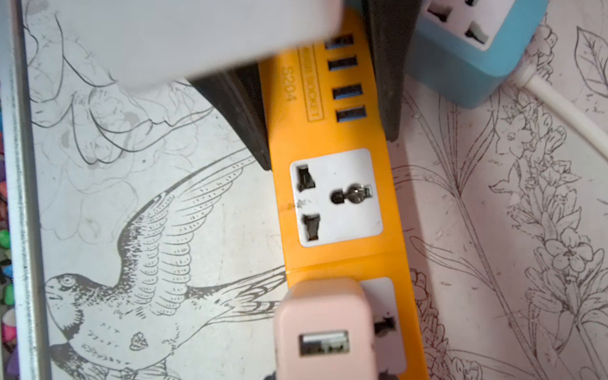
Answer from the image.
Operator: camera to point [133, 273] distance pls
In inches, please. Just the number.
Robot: 6.6
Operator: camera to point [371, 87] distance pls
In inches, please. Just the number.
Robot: 4.9
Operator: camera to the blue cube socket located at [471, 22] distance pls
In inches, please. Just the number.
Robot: 5.7
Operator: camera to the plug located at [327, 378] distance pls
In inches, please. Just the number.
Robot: 3.2
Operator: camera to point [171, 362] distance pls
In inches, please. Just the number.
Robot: 6.2
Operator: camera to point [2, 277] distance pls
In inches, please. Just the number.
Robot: 7.0
